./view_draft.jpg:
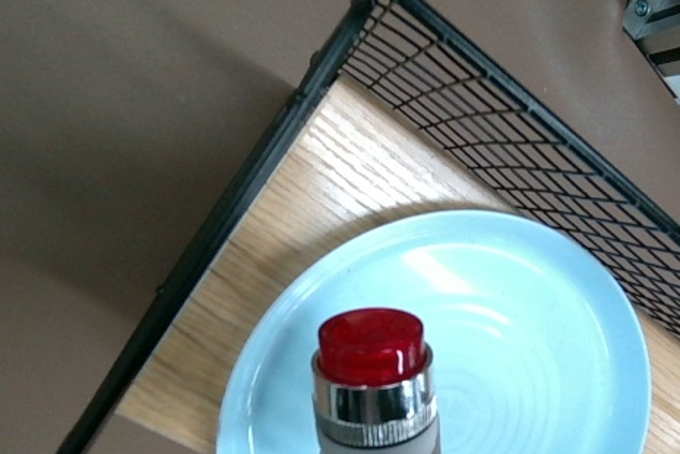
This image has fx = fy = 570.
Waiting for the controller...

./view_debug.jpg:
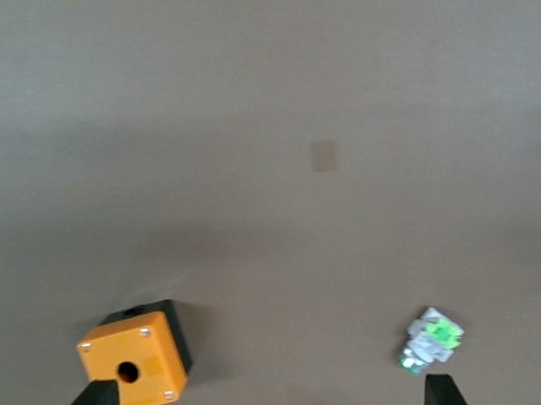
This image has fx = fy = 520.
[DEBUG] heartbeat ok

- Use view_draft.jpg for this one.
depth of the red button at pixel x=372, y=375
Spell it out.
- twelve centimetres
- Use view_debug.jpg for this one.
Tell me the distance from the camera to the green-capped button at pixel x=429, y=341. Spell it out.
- forty-nine centimetres
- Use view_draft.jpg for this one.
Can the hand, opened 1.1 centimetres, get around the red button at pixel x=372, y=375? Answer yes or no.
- no
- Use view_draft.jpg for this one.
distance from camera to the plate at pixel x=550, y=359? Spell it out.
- twenty-six centimetres
